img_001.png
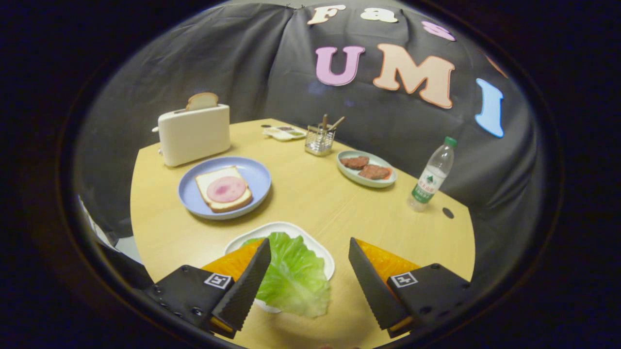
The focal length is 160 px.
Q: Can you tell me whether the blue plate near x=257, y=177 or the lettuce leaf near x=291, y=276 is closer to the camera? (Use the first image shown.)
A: lettuce leaf
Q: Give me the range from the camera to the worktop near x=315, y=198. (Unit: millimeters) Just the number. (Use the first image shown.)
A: 358
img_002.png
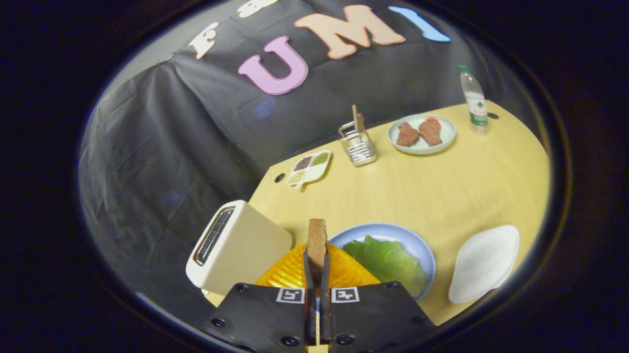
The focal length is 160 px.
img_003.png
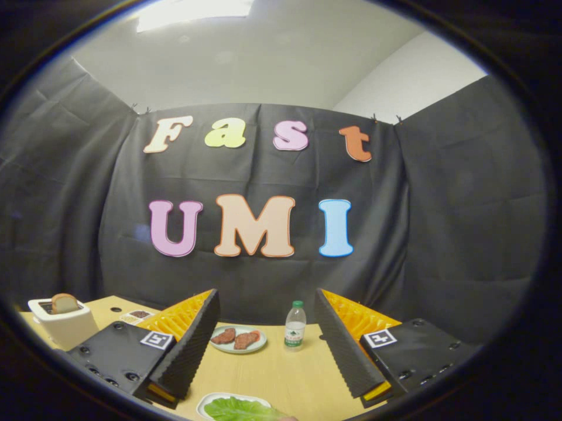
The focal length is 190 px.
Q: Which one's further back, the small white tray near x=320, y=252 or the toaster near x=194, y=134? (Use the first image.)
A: toaster
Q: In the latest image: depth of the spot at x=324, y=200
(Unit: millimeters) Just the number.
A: 869
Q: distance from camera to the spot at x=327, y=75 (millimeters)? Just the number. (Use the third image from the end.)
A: 647
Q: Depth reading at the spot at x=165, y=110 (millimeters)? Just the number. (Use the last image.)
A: 953
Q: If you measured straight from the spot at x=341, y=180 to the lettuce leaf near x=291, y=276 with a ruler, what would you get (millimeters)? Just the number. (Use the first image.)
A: 315
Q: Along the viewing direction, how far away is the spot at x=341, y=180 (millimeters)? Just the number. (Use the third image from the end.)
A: 434
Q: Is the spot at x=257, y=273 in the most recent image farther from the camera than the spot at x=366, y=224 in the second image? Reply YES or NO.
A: YES
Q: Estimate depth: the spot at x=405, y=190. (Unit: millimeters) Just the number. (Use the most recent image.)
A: 896
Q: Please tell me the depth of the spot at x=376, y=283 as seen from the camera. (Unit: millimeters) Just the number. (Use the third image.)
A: 771
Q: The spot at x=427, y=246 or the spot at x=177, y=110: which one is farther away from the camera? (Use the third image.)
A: spot at x=177, y=110
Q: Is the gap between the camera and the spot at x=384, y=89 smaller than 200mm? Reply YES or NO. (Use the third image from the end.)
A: NO
